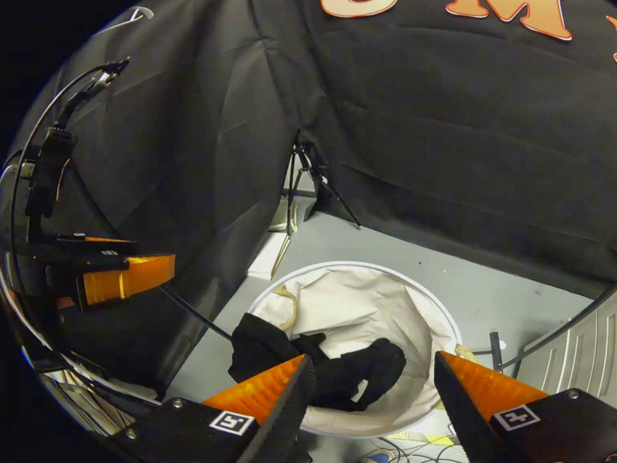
Find the distance between the point at (552, 301) and the camera.
[A] 1.13 m
[B] 1.99 m
[C] 3.53 m
[D] 0.64 m
Answer:
D
Measure the point at (411, 104) to the point at (544, 81), straight line.
[A] 0.46 m
[B] 0.30 m
[C] 0.20 m
[D] 0.13 m
Answer:
A
What is the distance between the camera and the point at (163, 157)?
[A] 3.35 m
[B] 0.90 m
[C] 1.74 m
[D] 0.47 m
Answer:
B
Checking: how far is the point at (544, 81) from my camera right now?
[A] 1.71 m
[B] 0.17 m
[C] 0.36 m
[D] 0.79 m
Answer:
C
What's the z-distance of the point at (245, 104) from the camera?
[A] 0.41 m
[B] 0.91 m
[C] 0.61 m
Answer:
B
Camera-to-point at (554, 303) range?
[A] 0.35 m
[B] 0.62 m
Answer:
B
Please compute the straight-line distance between the point at (245, 104) and the point at (163, 157).
[A] 0.41 m
[B] 0.60 m
[C] 1.30 m
[D] 0.88 m
Answer:
A
